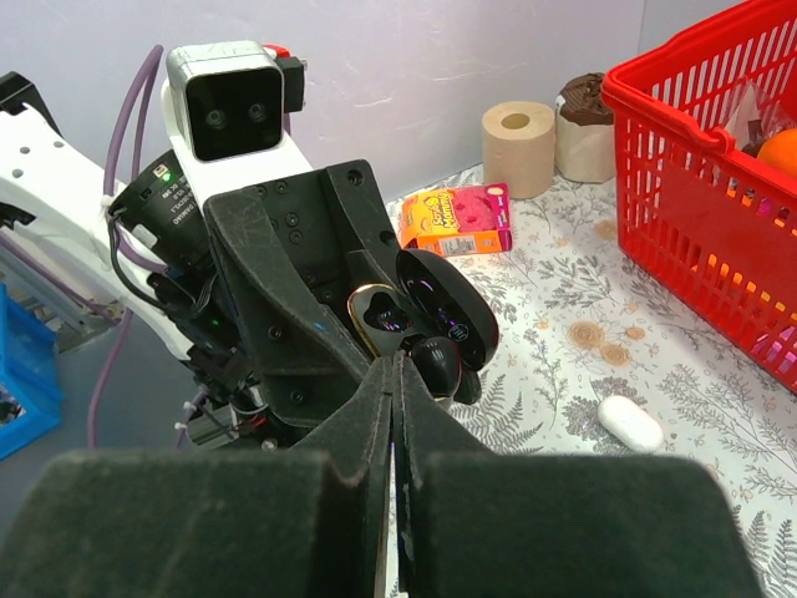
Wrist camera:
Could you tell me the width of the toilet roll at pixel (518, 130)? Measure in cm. Roughly 10.0 centimetres.
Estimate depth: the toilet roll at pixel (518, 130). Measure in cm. Roughly 68.9 centimetres.
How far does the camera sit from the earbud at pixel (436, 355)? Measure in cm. Roughly 15.4 centimetres.
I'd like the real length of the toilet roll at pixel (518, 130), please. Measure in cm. Roughly 14.2 centimetres.
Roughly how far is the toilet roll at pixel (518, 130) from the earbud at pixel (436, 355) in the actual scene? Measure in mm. Roughly 617 millimetres.
